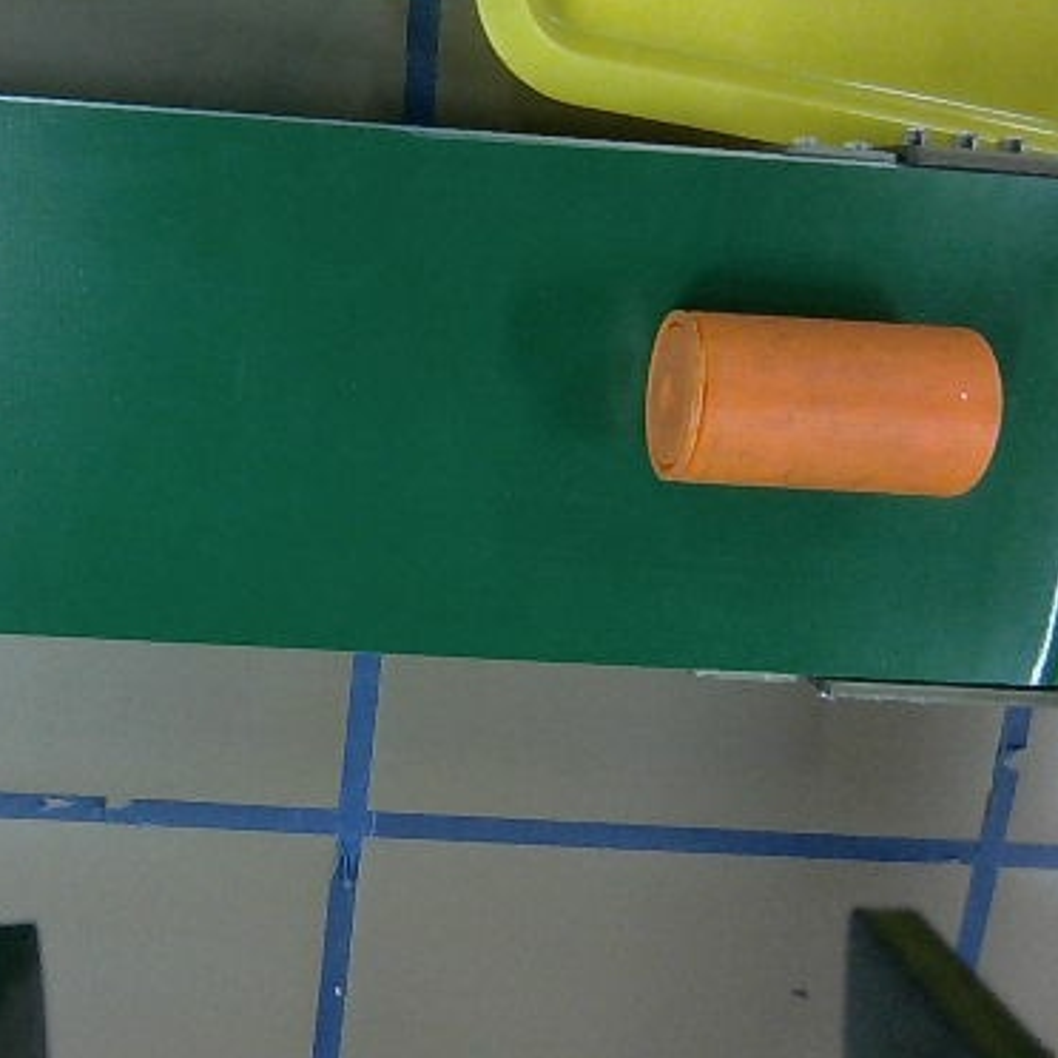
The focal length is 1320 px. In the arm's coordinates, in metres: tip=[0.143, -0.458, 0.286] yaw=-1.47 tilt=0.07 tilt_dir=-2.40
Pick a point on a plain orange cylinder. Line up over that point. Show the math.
Plain orange cylinder: pixel (834, 405)
Spot straight below the gripper: (350, 546)
Offset right in the image ≈ 0.125 m
Offset up in the image ≈ 0.041 m
Image right, in the arm's axes = (cos(yaw), sin(yaw)) = (cos(-1.47), sin(-1.47)) = (0.101, -0.995)
Image up, in the arm's axes = (-sin(yaw), cos(yaw)) = (0.995, 0.101)
Move = offset right · image right + offset up · image up = 0.125 · (0.101, -0.995) + 0.041 · (0.995, 0.101) = (0.053, -0.120) m
New position = tip + move = (0.143, -0.458) + (0.053, -0.120) = (0.196, -0.578) m
Length of the move = √(0.053² + (-0.120)²) = 0.131 m
Lined up before the move (within 0.02 m)? 0.131 ≥ 0.02, so no
